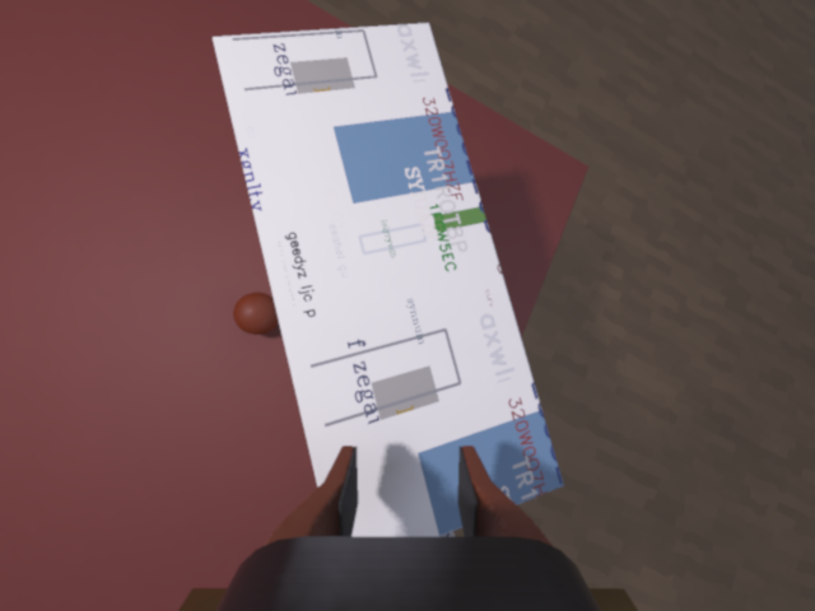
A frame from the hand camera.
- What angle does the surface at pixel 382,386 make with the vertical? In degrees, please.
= 90
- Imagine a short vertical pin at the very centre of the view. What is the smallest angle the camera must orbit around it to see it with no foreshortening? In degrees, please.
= 78
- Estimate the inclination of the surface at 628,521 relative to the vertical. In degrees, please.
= 90
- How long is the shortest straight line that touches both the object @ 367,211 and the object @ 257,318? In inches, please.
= 1
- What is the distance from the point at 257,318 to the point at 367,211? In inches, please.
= 7
